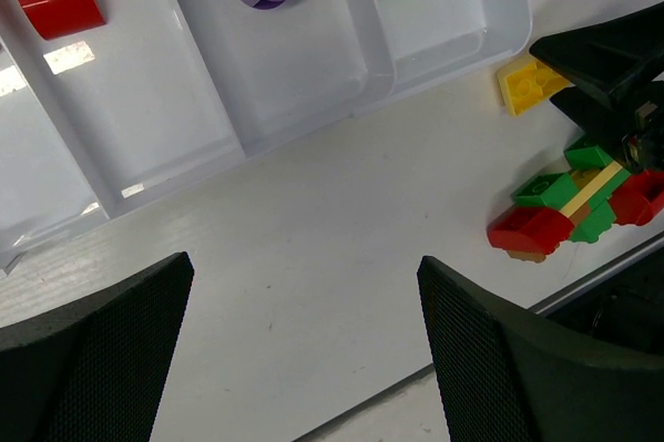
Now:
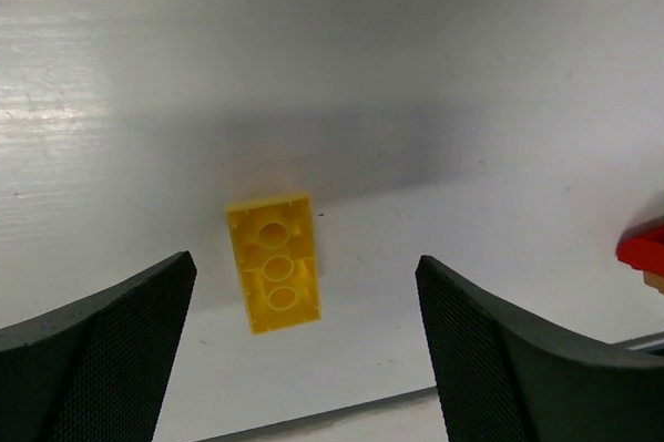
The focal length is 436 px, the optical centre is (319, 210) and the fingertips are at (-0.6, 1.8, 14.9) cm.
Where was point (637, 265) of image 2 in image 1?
[503, 247]
